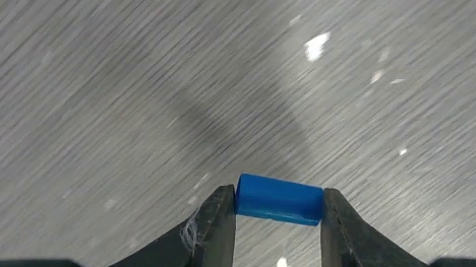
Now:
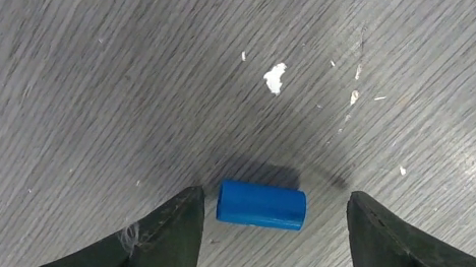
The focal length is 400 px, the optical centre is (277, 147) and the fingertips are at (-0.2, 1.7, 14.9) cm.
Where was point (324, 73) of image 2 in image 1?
[357, 50]
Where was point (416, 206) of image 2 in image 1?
[405, 188]
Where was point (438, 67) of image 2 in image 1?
[448, 62]
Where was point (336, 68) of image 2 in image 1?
[368, 47]
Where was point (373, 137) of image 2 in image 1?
[386, 115]
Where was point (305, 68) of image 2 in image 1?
[343, 42]
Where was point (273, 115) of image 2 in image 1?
[305, 81]
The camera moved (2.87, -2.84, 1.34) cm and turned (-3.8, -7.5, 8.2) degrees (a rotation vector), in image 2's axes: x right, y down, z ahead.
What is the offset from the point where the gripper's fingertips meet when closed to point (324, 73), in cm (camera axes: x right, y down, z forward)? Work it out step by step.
Same point in image 1: (357, 50)
Lens distortion: small
Corrected for the turn = (357, 50) rotated by (3.8, 7.5, -8.2) degrees = (398, 3)
Parallax in x = 398 − 324 = 74 px
Pixels from centre = 398 − 277 = 121 px
Depth = (focal length × move right − pixels from centre × move ahead) ÷ parallax = (400 × 2.87 − 121 × 1.34) ÷ 74 = (1148 − 162.14) ÷ 74 = 985.86 ÷ 74 = 13.3 cm
Right of the camera = (x − centre x) × depth ÷ focal length = (324 − 277) × 13.3 ÷ 400 = 1.6 cm
Down from the camera = (y − centre y) × depth ÷ focal length = (73 − 147) × 13.3 ÷ 400 = -2.5 cm
From the fingertips = (right, down, depth) − fingertips = (1.6, -2.5, 13.3) − (-0.2, 1.7, 14.9) = (1.8, -4.2, -1.6) cm
Would closing now pinch that exact spot? no
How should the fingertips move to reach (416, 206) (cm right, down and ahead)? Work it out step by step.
Same point in image 1: (405, 188)
Lens distortion: small
Corrected for the turn = (405, 188) rotated by (3.8, 7.5, -8.2) degrees = (468, 139)
Parallax in y = 139 − 206 = -67 px
Pixels from centre = 139 − 147 = -8 px
Depth = (focal length × move down − pixels from centre × move ahead) ÷ parallax = (400 × (-2.84) − (-8) × 1.34) ÷ (-67) = (-1136 − (-10.72)) ÷ (-67) = -1125.28 ÷ (-67) = 16.8 cm
Right of the camera = (x − centre x) × depth ÷ focal length = (416 − 277) × 16.8 ÷ 400 = 5.8 cm
Down from the camera = (y − centre y) × depth ÷ focal length = (206 − 147) × 16.8 ÷ 400 = 2.5 cm
From the fingertips = (right, down, depth) − fingertips = (5.8, 2.5, 16.8) − (-0.2, 1.7, 14.9) = (6.0, 0.8, 1.9) cm
Would closing now pinch that exact spot? no
